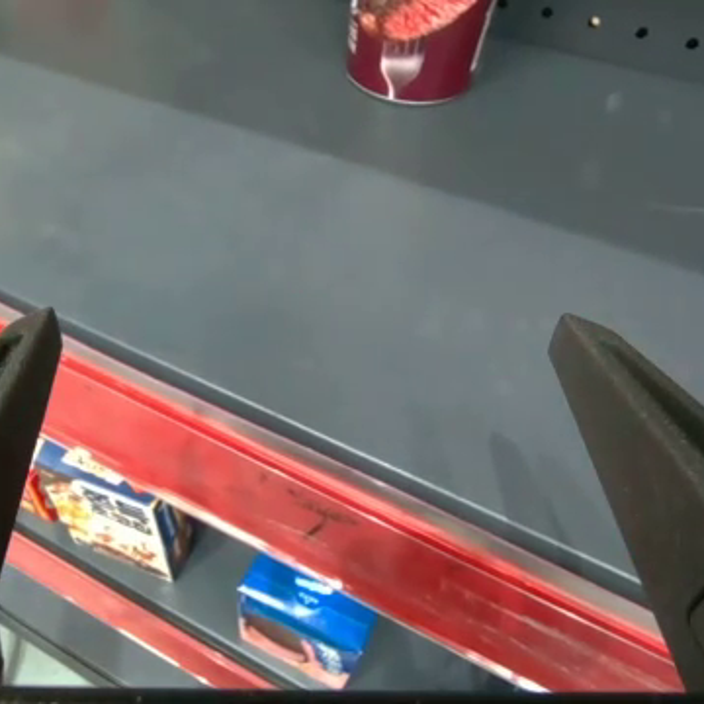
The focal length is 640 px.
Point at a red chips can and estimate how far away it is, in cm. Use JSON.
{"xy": [417, 38], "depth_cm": 32.1}
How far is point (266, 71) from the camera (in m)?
0.35
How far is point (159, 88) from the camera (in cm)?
33.9
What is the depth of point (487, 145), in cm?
31.5
